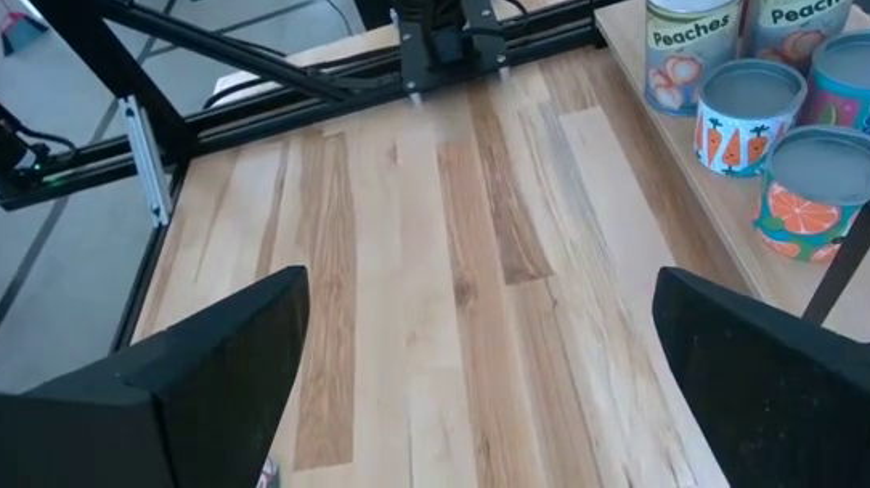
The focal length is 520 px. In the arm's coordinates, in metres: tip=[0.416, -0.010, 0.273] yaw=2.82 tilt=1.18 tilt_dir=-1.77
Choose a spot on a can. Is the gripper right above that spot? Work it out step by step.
Can: pixel (833, 167)
Spot straight below the gripper: below the image
Gap right in the image ≈ 0.186 m
Gap up in the image ≈ 0.169 m
Image right, in the arm's axes = (cos(yaw), sin(yaw)) = (cos(2.82), sin(2.82)) = (-0.949, 0.316)
Image up, in the arm's axes = (-sin(yaw), cos(yaw)) = (-0.316, -0.949)
Move = gap right * image right + gap up * image up = 0.186 * (-0.949, 0.316) + 0.169 * (-0.316, -0.949) = (-0.230, -0.102) m
Target = tip + move = (0.416, -0.010) + (-0.230, -0.102) = (0.186, -0.112) m
Distance to move = sqrt((-0.230)^2 + (-0.102)^2) = 0.252 m
Lined up (within 0.02 m)? 0.252 >= 0.02, so no
